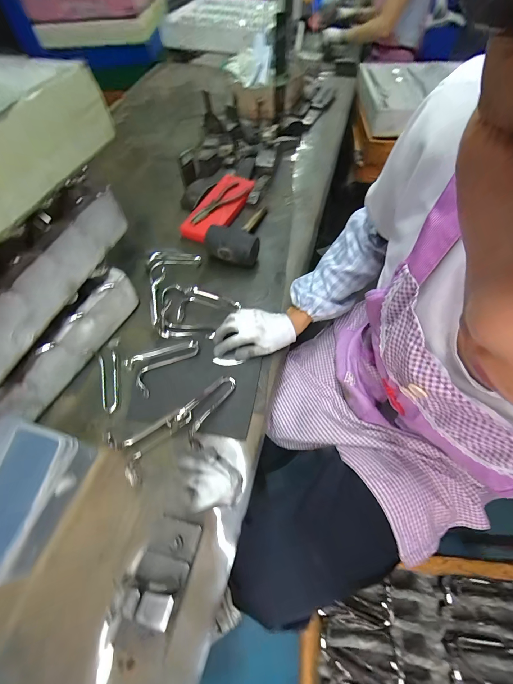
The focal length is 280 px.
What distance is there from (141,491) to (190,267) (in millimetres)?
465

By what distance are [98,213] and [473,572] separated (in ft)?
2.642

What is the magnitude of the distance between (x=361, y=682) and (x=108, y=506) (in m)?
0.439

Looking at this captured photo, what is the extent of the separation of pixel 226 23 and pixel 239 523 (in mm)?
2418

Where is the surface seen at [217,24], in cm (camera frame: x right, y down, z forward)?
(-22.1, -179.4, 156.5)

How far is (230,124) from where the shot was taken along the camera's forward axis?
0.871 metres

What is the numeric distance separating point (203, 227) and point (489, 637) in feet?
3.035

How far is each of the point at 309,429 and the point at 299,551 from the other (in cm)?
19.3

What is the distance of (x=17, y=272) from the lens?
1.147 feet

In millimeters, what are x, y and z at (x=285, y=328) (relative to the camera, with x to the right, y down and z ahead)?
(55, -25, 518)

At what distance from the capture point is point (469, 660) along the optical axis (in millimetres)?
404

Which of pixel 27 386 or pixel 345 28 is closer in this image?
pixel 27 386

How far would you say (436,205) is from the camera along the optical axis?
0.220 m

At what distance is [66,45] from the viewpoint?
1.512m

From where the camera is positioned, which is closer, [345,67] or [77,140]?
[77,140]

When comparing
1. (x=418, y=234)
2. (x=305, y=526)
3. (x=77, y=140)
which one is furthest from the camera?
(x=77, y=140)

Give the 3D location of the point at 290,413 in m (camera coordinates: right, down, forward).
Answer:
(0.061, 0.131, 0.505)

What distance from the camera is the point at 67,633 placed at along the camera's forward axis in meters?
0.341

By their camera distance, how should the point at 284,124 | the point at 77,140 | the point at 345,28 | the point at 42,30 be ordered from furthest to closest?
the point at 345,28
the point at 42,30
the point at 284,124
the point at 77,140

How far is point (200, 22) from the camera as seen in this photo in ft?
5.055

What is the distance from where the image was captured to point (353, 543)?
308 millimetres

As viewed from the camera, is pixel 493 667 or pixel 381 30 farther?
pixel 381 30

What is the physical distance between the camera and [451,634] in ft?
1.365
